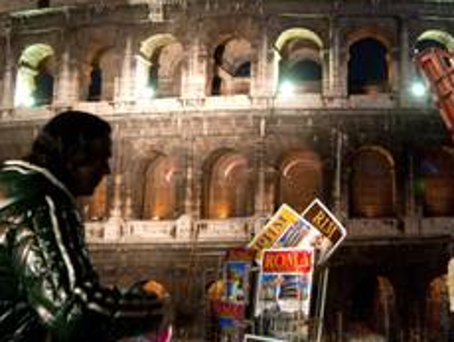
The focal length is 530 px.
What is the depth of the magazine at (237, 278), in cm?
388.3
